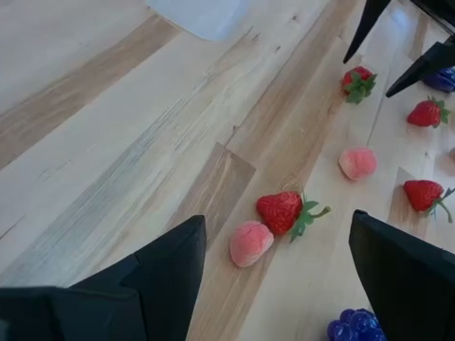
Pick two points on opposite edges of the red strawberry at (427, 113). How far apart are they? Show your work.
Real size ≈ 3.6 cm
Opposite edges: (427, 126), (429, 97)
Apparent size = √((429 − 427)² + (126 − 97)²) = 29 px
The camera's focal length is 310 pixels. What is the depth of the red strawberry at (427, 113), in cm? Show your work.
Distance from the camera = focal length × real size ÷ apparent size = 310 × 3.6 ÷ 29 = 38.5 cm
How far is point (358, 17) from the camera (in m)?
0.458
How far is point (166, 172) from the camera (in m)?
0.223
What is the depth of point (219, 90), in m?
0.280
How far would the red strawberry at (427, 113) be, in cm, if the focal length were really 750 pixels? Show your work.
Distance from the camera = focal length × real size ÷ apparent size = 750 × 3.6 ÷ 29 = 93.1 cm
